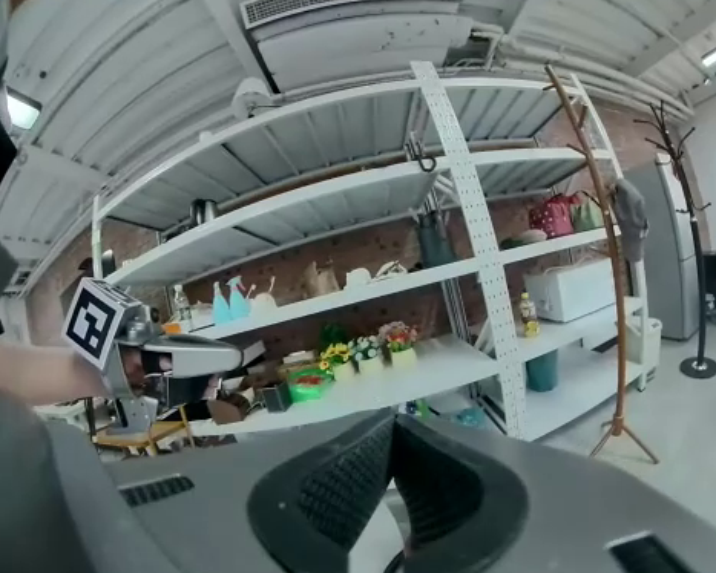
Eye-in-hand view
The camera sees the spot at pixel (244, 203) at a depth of 156.4 cm.
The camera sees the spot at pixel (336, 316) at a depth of 150.9 cm.
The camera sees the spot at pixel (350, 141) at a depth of 123.3 cm.
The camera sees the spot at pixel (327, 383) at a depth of 107.0 cm.
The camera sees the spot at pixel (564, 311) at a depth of 81.9 cm.
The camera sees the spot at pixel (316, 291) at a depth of 117.9 cm.
